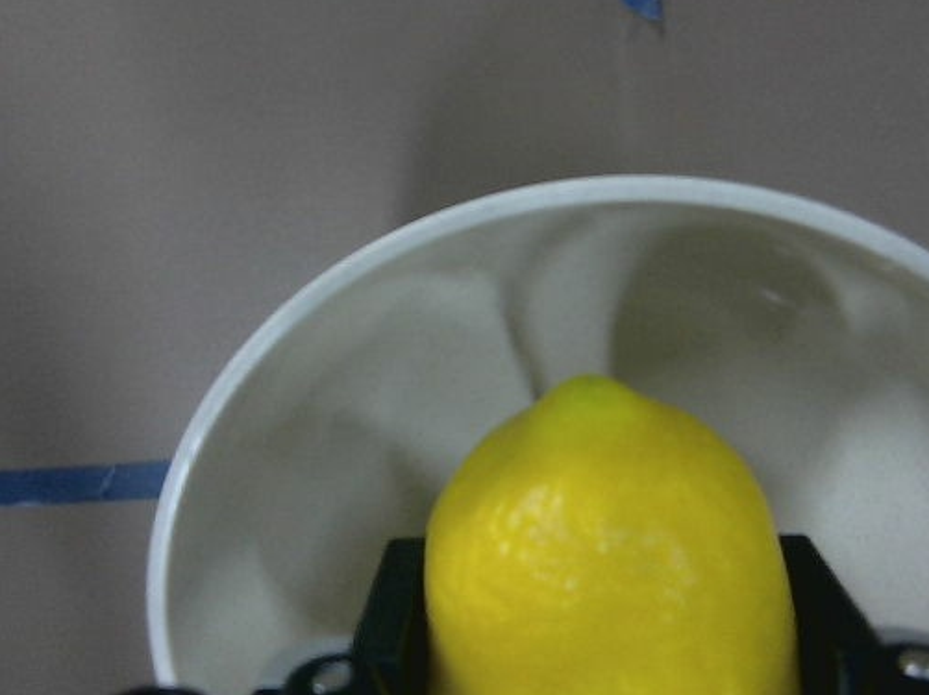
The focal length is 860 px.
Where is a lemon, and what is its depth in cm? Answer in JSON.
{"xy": [606, 564], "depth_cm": 11.7}
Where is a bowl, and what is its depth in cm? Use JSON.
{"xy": [913, 435], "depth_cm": 18.0}
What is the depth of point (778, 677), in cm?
12.2
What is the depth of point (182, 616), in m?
0.136
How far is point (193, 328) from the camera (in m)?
0.200
